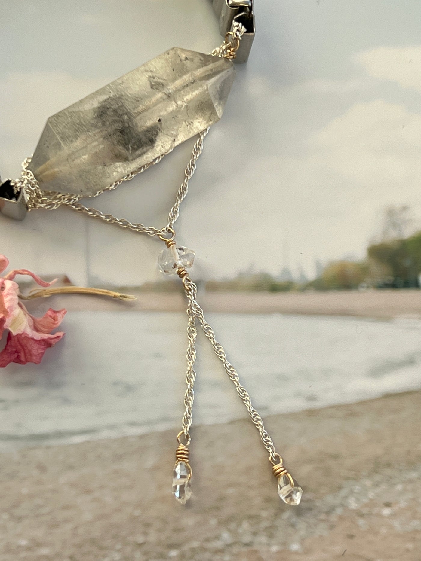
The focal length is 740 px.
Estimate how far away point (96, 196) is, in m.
0.142
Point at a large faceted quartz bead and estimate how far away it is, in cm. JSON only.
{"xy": [131, 121], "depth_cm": 13.6}
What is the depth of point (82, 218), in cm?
14.1
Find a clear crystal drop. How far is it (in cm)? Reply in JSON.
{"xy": [181, 482], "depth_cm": 12.2}
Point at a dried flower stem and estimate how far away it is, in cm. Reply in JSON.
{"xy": [76, 291], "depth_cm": 13.6}
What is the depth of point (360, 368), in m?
0.133
